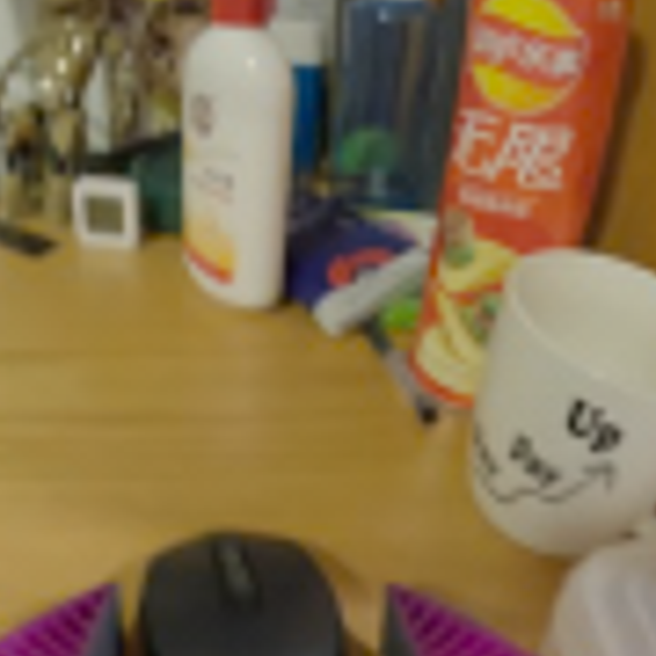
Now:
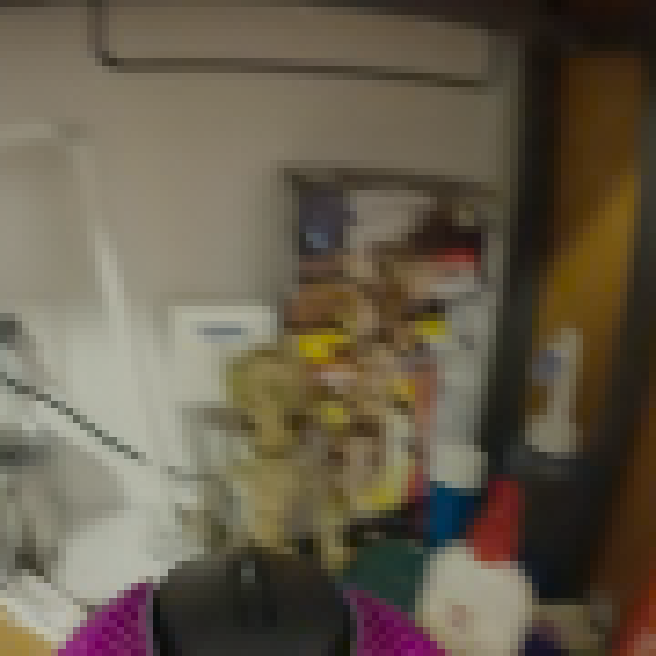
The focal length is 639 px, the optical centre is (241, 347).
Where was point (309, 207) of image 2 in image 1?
out of view
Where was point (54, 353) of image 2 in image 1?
out of view
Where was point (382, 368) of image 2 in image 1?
out of view
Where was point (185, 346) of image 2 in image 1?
out of view
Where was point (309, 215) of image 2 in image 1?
out of view
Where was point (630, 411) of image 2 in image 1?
out of view
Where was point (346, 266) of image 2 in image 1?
out of view
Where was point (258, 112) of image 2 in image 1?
out of view
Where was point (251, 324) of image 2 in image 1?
out of view
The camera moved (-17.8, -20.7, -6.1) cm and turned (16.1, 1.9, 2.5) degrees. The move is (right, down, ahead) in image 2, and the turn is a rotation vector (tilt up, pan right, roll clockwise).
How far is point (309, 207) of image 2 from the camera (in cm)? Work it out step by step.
In image 1: out of view, so can't triangulate
Depth ≈ 50.4 cm
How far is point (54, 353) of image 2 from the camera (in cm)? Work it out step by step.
In image 1: out of view, so can't triangulate
Depth ≈ 59.2 cm
